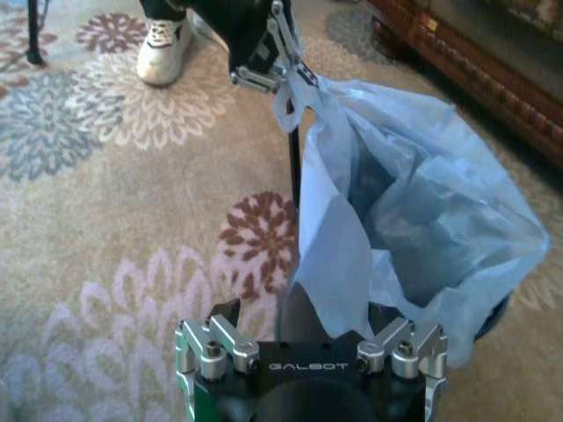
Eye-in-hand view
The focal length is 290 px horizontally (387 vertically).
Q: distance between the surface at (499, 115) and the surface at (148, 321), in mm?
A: Roughly 904 millimetres.
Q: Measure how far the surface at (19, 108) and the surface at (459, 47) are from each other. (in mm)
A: Roughly 1143 millimetres.
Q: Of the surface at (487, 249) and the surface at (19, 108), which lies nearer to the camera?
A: The surface at (487, 249).
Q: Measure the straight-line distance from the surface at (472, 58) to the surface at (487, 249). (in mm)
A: Roughly 682 millimetres.
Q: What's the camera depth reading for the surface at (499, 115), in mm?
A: Roughly 752 millimetres.
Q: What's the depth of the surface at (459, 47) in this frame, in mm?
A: Roughly 792 millimetres.
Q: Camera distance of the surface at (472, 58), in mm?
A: Roughly 770 millimetres.
